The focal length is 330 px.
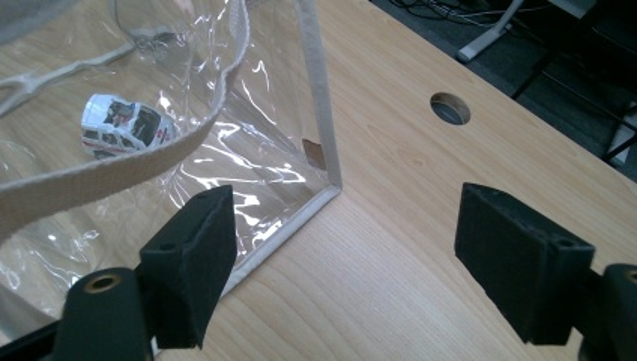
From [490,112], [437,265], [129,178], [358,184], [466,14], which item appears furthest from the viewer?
[466,14]

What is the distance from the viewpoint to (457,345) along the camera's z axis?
0.237 meters

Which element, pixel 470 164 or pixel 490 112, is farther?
pixel 490 112

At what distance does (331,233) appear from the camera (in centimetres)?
26.2

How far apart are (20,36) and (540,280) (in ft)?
1.391

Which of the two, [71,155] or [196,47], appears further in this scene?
[196,47]

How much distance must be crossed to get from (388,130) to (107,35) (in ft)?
0.968

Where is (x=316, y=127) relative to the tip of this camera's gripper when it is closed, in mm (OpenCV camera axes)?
(-10, -46, 117)

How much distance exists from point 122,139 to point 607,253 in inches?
16.99

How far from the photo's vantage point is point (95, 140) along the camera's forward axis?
0.234m

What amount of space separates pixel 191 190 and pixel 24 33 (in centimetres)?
23.0

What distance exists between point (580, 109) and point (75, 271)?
1894 millimetres

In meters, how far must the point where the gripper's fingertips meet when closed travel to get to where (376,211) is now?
0.174

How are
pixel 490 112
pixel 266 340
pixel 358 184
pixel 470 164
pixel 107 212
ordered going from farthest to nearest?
pixel 490 112 > pixel 470 164 > pixel 358 184 > pixel 107 212 > pixel 266 340

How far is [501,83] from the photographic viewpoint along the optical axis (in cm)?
145.0

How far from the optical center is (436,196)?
0.987 ft

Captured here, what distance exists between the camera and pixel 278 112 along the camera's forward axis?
1.029ft

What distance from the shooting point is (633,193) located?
0.355 meters

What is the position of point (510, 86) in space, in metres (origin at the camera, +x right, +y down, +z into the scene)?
(0.864, -0.425, 1.450)

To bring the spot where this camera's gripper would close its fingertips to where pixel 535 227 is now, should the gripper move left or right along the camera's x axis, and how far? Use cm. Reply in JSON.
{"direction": "right", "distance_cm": 3.9}

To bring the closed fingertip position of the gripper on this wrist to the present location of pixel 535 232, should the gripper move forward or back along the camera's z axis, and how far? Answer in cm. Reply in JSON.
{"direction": "back", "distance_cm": 4.2}

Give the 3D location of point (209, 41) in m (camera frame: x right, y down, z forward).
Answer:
(-0.114, -0.148, 0.344)

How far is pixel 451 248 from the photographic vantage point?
0.276m

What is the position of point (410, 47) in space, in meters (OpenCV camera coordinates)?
(0.118, -0.169, 0.410)

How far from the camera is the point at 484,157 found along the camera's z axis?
0.338 metres

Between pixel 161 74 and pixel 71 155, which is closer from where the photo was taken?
pixel 71 155

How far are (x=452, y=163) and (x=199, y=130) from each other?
27.8 centimetres
